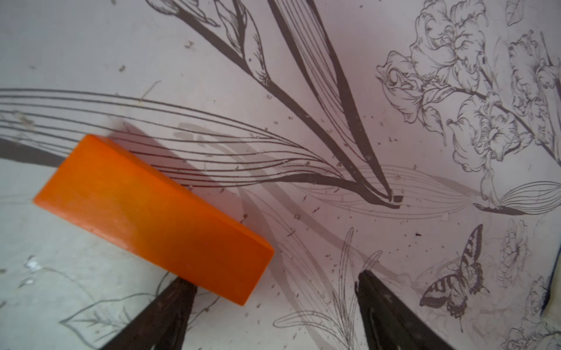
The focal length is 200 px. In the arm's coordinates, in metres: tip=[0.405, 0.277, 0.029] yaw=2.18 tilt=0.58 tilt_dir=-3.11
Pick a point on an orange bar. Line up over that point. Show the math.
Orange bar: at (104, 191)
Where the gripper would land: (267, 268)
Offset right in the image ≈ -0.070 m
Offset up in the image ≈ 0.044 m
Image right, in the arm's axes = (cos(yaw), sin(yaw)) = (cos(2.18), sin(2.18)) = (-0.572, 0.820)
Image up, in the arm's axes = (-sin(yaw), cos(yaw)) = (-0.820, -0.572)
Move = offset right × image right + offset up × image up = -0.070 × (-0.572, 0.820) + 0.044 × (-0.820, -0.572) = (0.004, -0.083) m
New position = tip + move = (0.405, 0.277) + (0.004, -0.083) = (0.409, 0.194) m
Length of the move = √(0.004² + (-0.083)²) = 0.083 m
Lined up to begin with (within 0.02 m)? 0.083 ≥ 0.02, so no
